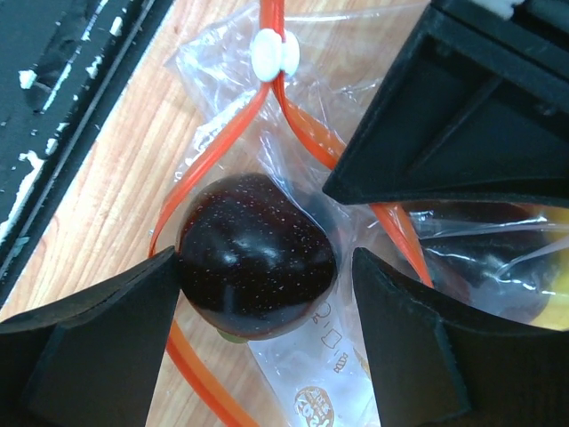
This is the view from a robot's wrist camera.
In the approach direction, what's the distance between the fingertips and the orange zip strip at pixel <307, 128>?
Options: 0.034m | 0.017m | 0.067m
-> 0.034m
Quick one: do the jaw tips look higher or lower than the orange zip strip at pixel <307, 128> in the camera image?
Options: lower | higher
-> lower
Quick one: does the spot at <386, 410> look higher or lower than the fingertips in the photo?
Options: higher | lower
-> lower
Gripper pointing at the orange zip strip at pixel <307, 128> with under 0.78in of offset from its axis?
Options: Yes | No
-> No
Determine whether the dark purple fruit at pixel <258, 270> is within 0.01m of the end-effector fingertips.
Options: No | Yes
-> No
